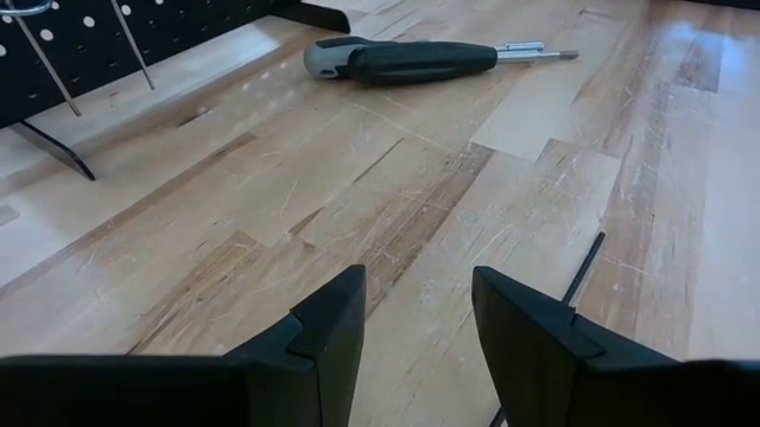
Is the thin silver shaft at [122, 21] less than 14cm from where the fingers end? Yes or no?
No
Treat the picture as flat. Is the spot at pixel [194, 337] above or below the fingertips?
The spot at pixel [194, 337] appears below the fingertips in the picture.
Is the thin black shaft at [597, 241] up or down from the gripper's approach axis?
It's down.
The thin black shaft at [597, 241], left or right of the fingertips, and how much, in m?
Around 0.096m right.
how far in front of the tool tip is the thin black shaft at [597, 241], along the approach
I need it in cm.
Looks like 7.8cm.
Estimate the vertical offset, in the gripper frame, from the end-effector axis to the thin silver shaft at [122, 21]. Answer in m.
The gripper should go 0.091m up.
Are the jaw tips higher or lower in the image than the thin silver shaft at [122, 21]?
In the image, the jaw tips appear lower than the thin silver shaft at [122, 21].
